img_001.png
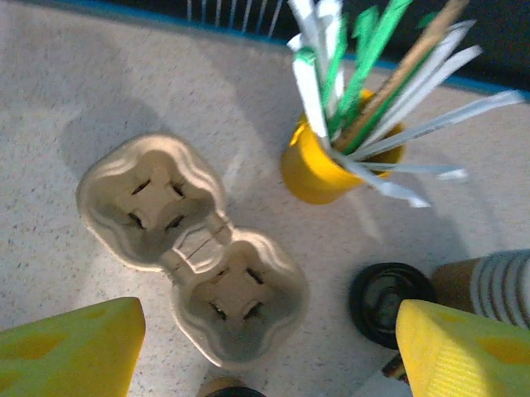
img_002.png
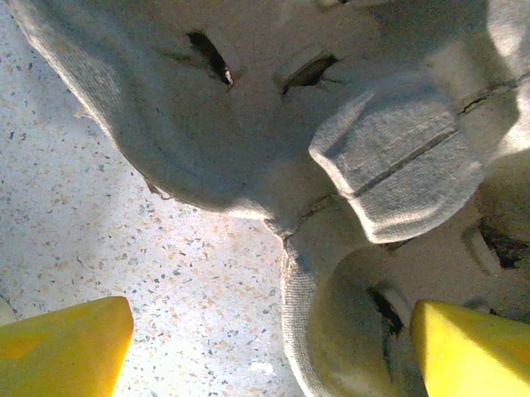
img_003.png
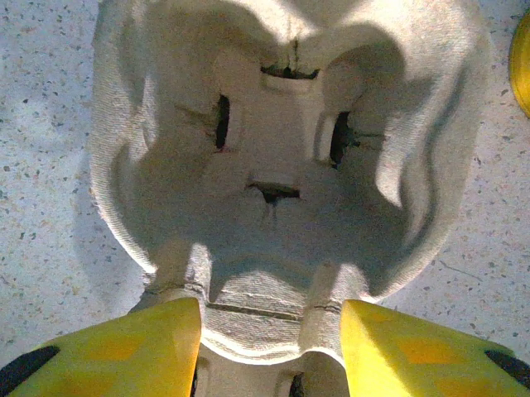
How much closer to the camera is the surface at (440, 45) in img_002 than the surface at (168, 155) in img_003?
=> 0.025 meters
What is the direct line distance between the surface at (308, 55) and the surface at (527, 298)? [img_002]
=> 0.119 meters
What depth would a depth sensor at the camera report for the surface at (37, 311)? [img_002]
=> 0.184 meters
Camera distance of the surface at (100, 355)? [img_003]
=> 0.064 meters
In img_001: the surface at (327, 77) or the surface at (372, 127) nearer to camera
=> the surface at (327, 77)
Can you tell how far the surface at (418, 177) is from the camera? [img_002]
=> 0.075 meters
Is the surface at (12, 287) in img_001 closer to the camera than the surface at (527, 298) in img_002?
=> no
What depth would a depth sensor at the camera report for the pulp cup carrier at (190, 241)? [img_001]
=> 0.268 meters
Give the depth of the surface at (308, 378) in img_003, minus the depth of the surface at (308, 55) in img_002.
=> 0.029 meters
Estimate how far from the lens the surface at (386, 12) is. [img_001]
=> 0.243 meters
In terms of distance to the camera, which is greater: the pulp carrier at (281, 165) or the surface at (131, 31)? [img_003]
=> the pulp carrier at (281, 165)
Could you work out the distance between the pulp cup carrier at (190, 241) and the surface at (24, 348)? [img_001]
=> 0.199 meters
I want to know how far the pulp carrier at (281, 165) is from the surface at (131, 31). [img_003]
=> 0.068 meters
